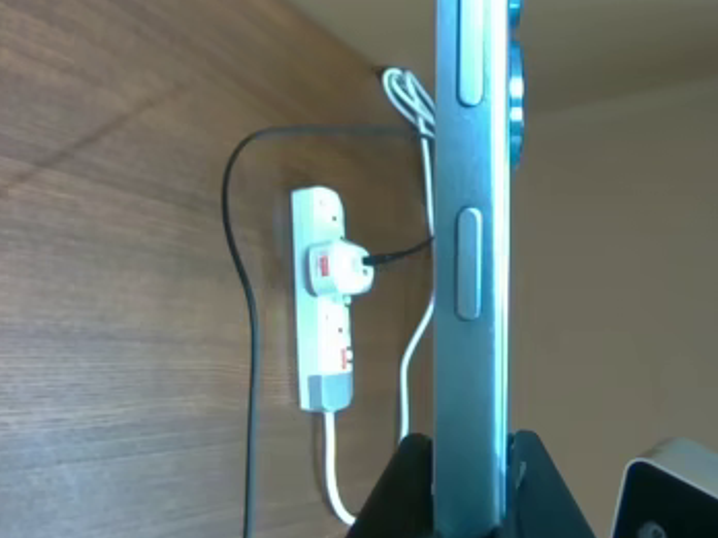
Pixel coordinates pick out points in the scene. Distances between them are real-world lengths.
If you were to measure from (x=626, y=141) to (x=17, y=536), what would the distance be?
0.81 m

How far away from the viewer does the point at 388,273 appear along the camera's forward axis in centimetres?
79.0

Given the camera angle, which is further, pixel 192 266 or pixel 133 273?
pixel 192 266

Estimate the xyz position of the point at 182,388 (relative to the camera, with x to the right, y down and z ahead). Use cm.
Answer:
(-12.0, 8.3, 49.9)

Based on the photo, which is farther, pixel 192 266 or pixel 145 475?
pixel 192 266

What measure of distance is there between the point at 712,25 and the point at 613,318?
0.40 m

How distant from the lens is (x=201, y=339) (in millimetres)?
520

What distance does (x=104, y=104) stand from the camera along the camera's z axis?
47.0 cm

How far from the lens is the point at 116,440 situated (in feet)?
1.46

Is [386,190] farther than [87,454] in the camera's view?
Yes

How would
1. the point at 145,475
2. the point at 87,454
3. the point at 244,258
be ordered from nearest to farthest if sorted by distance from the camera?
the point at 87,454 < the point at 145,475 < the point at 244,258

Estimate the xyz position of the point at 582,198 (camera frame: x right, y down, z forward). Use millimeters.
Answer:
(319, -99, 914)

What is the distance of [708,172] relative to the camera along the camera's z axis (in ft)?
2.73

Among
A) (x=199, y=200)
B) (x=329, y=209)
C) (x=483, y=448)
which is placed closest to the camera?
(x=483, y=448)

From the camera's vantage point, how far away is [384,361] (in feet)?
2.47

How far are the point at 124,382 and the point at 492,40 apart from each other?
0.43 m

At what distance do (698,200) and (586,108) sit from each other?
209 mm

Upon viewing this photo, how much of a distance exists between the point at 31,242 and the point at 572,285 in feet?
2.27

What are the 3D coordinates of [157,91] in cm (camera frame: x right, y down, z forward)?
(-14.4, -13.0, 51.3)

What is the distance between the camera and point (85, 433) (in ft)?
1.41

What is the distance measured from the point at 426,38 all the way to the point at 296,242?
30.3cm

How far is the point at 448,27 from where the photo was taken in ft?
0.23

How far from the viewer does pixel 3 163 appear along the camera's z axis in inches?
16.02
